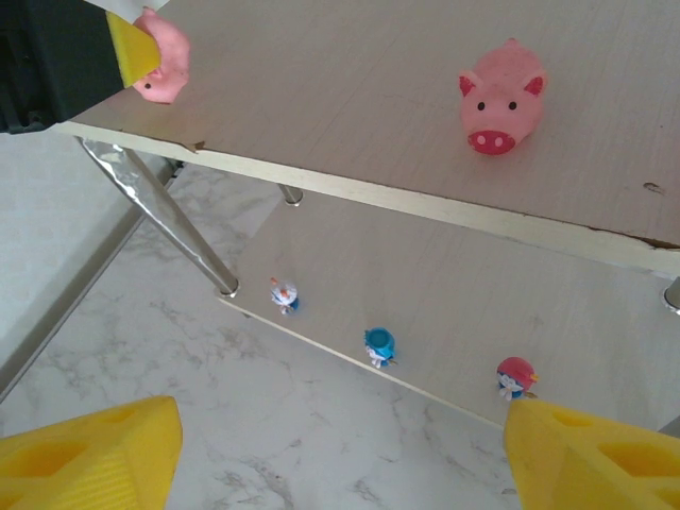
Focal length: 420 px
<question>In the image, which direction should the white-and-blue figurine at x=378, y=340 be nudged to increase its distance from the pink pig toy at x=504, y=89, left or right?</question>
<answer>left</answer>
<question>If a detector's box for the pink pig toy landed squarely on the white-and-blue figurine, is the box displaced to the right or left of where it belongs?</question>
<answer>left</answer>
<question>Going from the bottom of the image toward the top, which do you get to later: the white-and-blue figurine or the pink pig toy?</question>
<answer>the pink pig toy</answer>
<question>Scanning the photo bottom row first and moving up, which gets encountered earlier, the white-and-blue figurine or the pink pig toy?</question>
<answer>the white-and-blue figurine</answer>
